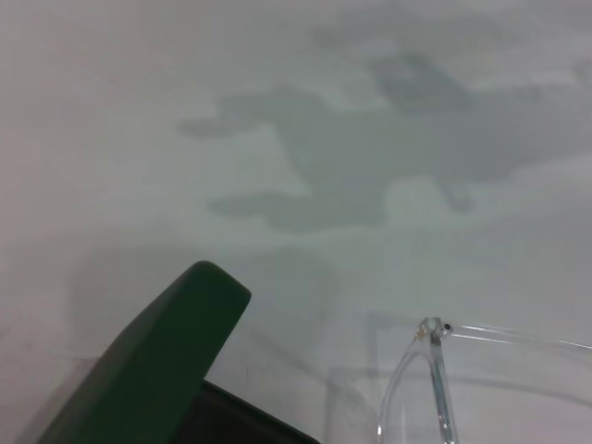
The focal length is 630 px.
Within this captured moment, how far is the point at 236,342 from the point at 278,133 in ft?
0.395

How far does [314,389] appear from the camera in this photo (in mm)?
235

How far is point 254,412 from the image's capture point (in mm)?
207

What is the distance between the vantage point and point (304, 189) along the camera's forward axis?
0.979 feet

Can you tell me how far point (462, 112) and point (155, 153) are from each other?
0.188 m

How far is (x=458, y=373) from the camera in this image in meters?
0.258

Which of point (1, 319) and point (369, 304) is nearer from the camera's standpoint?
point (1, 319)

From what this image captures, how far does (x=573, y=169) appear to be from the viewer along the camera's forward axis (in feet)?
1.223

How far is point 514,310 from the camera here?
290mm

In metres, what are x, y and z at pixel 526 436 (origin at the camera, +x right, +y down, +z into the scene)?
(0.090, 0.084, 0.249)

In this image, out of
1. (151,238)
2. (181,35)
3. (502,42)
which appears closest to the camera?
(151,238)

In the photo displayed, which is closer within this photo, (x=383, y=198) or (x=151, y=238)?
(x=151, y=238)

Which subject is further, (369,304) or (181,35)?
(181,35)

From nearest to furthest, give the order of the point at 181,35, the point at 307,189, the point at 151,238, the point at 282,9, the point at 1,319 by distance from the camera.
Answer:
the point at 1,319
the point at 151,238
the point at 307,189
the point at 181,35
the point at 282,9

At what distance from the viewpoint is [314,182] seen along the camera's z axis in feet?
0.993

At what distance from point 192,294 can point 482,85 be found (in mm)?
302

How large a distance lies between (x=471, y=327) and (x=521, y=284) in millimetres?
43

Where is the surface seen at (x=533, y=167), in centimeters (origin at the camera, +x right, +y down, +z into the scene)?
(13.5, -3.1, 36.3)

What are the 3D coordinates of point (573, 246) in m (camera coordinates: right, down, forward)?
(0.143, 0.013, 0.329)

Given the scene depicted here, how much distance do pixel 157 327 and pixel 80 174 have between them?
0.462ft

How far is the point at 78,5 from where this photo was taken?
33.3cm

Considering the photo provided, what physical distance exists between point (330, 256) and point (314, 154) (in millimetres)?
62

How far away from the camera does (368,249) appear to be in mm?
286
